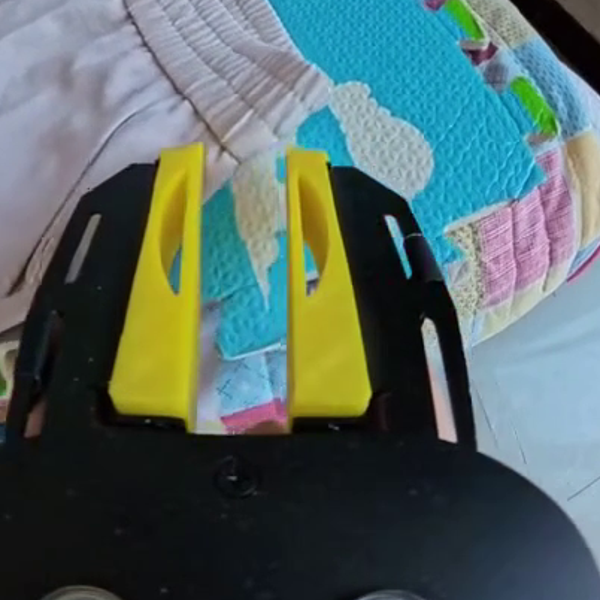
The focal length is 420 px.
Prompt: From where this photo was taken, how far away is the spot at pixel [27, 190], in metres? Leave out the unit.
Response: 0.175

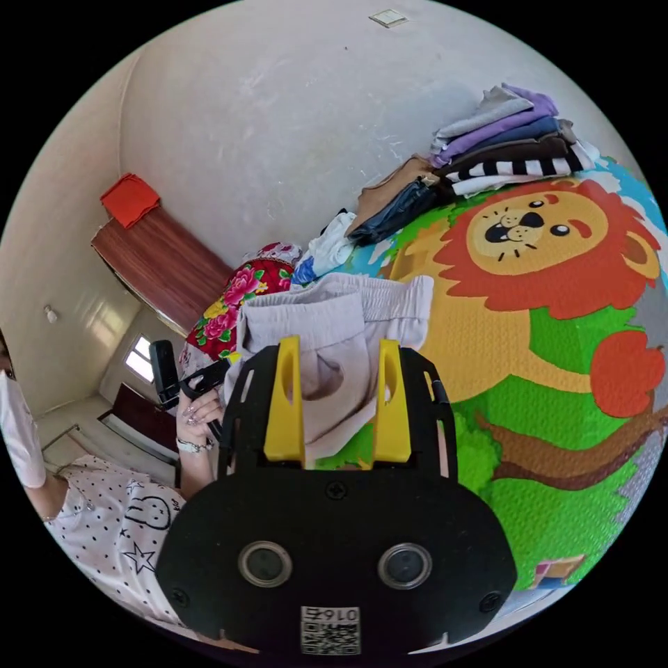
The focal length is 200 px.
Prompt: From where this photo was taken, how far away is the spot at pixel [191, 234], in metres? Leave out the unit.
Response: 1.161

